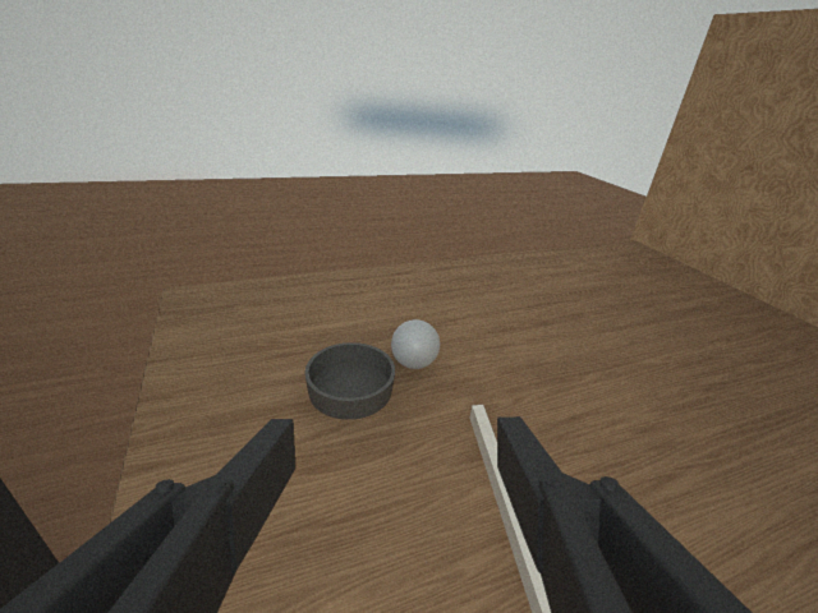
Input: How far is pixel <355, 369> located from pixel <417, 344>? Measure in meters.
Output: 0.079 m
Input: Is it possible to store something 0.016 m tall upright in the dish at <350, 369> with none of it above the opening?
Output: Yes
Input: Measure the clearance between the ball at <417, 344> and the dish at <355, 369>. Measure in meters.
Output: 0.010 m
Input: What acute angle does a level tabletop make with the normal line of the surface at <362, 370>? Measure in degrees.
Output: 89 deg
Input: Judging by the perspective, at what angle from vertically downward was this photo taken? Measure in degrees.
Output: 59 deg
